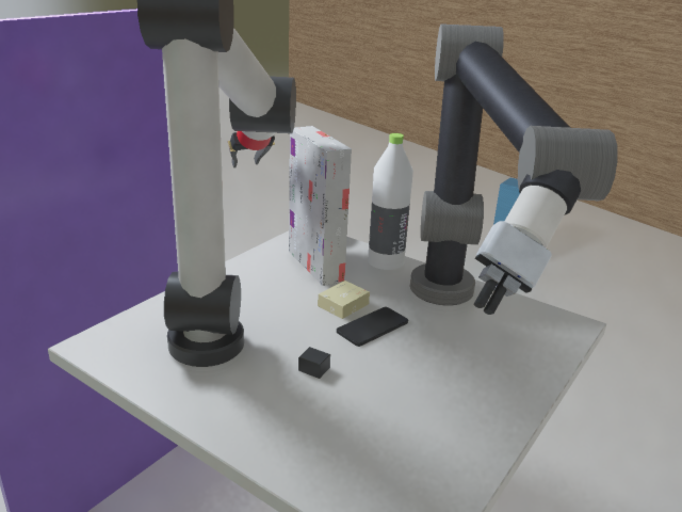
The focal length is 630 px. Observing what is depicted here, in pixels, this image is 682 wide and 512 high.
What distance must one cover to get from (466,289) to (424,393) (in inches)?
13.14

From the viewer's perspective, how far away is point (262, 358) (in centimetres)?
115.5

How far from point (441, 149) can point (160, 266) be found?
91.8 centimetres

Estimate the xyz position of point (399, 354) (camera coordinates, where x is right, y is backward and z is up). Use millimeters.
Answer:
(109, -1188, -185)

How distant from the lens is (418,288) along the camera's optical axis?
4.492 ft

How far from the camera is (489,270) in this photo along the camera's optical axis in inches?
35.48

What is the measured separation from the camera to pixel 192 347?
111.8 centimetres

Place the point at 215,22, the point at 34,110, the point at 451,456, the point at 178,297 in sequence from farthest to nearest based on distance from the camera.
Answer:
1. the point at 34,110
2. the point at 178,297
3. the point at 451,456
4. the point at 215,22

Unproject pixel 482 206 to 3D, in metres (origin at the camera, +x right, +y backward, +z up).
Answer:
(0.286, -1.288, 0.100)

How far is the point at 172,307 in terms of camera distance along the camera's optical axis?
3.579 ft

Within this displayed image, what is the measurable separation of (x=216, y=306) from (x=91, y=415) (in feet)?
2.925

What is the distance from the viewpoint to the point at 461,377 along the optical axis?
113.6cm

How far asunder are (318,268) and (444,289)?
28.2 cm

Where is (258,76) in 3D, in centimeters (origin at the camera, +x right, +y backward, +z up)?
(-14.5, -110.4, 31.4)

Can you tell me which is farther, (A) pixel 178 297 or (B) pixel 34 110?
(B) pixel 34 110

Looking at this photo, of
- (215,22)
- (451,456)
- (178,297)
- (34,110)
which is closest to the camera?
(215,22)

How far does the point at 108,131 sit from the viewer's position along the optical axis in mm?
1524

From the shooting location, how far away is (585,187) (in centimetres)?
94.1

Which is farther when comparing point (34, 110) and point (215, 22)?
point (34, 110)

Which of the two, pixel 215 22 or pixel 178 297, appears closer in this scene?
pixel 215 22

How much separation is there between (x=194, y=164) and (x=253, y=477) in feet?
1.575

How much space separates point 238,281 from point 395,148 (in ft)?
1.573

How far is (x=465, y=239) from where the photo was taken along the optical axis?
1.308 m
